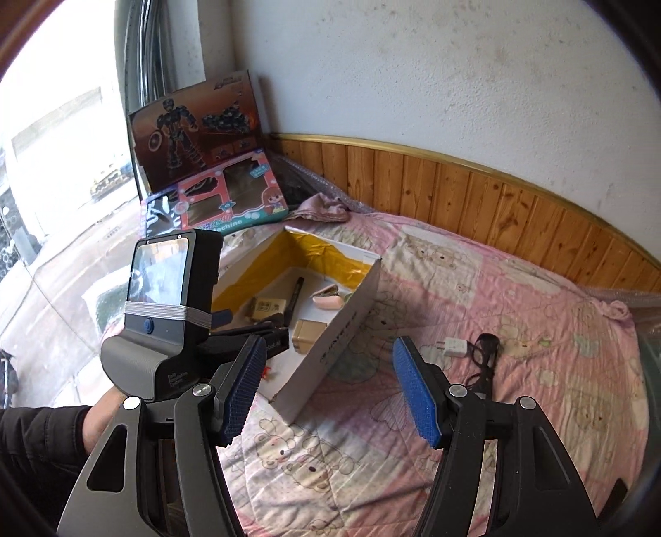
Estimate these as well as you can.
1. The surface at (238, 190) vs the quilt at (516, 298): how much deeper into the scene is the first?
239 millimetres
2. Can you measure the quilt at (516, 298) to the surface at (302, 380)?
532 millimetres
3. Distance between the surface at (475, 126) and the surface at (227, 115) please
761 millimetres
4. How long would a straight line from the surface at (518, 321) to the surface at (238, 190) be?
845 millimetres
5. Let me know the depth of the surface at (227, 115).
700 millimetres
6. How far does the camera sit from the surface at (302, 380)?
318 millimetres
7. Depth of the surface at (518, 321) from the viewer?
445 millimetres
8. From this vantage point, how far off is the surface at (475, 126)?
460 millimetres
